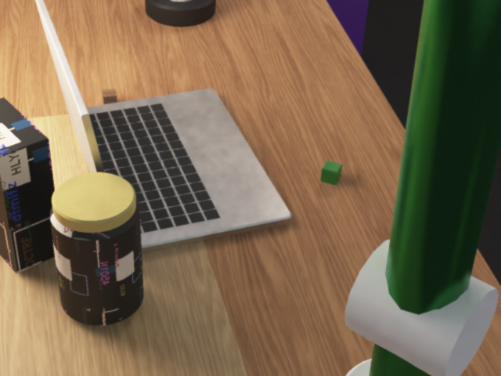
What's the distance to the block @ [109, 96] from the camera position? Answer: roughly 1.256 m
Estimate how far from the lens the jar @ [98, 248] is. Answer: roughly 0.861 m
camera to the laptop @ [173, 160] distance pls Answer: roughly 1.148 m
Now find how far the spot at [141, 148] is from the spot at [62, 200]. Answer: roughly 0.307 m
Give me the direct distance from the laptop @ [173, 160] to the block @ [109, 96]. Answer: roughly 0.173 m
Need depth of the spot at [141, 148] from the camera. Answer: roughly 1.166 m
